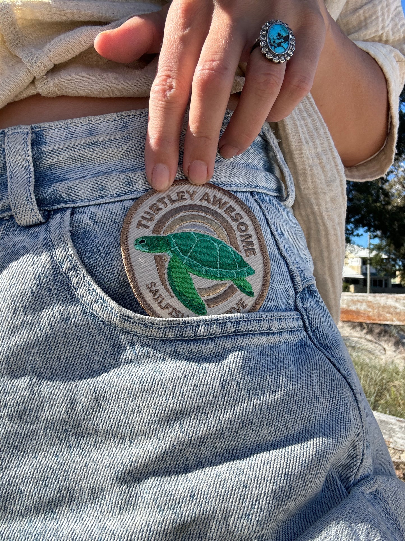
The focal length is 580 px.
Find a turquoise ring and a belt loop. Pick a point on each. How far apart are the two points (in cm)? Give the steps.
Turquoise ring: at (276, 41), depth ~ 29.6 cm
Belt loop: at (22, 176), depth ~ 29.8 cm
Difference across the image ~ 14.7 cm
Depth difference = 29.8 - 29.6 = 0.2 cm
Distance = sqrt(difference across the image**2 + depth difference**2) = sqrt(14.7**2 + 0.2**2) = 14.7 cm
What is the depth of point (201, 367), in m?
0.269
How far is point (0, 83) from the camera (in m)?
0.317
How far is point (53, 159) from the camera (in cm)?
30.5
